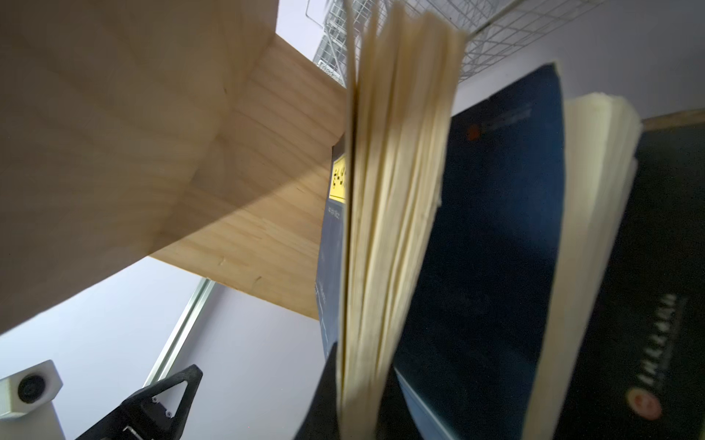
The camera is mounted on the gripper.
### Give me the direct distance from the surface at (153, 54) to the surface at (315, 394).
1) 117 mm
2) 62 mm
1

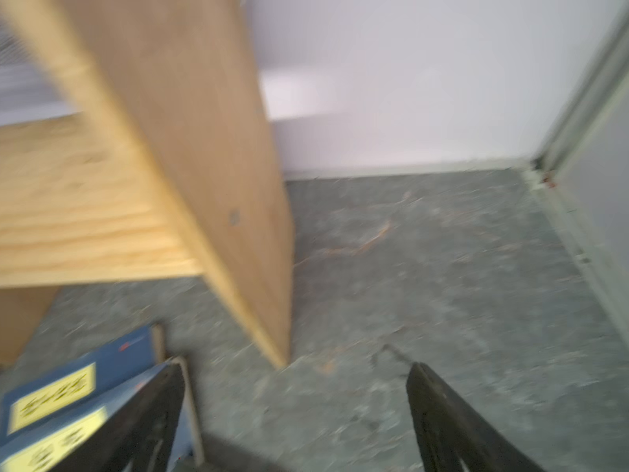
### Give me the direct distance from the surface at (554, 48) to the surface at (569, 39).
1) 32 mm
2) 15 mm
2

